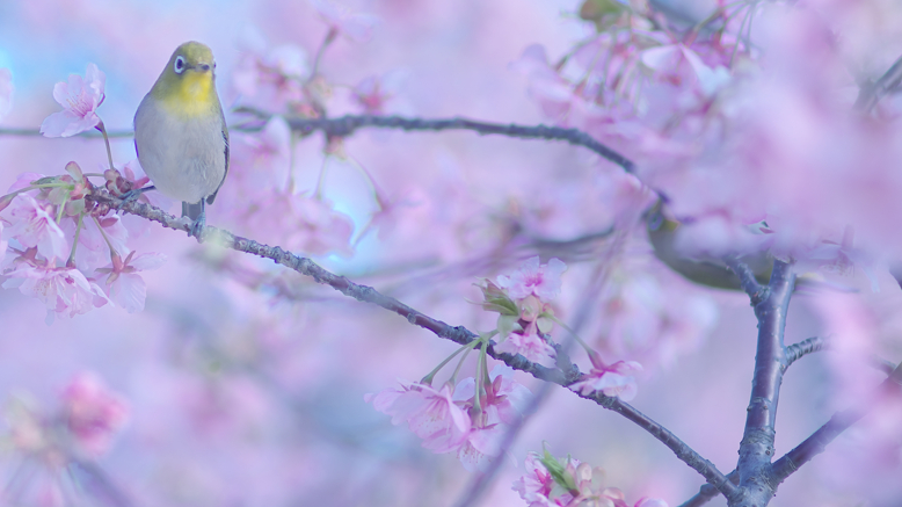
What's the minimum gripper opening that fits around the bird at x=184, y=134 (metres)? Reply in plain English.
Maybe 0.047 m.
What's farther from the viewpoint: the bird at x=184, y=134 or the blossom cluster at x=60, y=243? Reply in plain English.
The bird.
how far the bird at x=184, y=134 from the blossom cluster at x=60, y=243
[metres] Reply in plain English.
Close to 0.134 m.
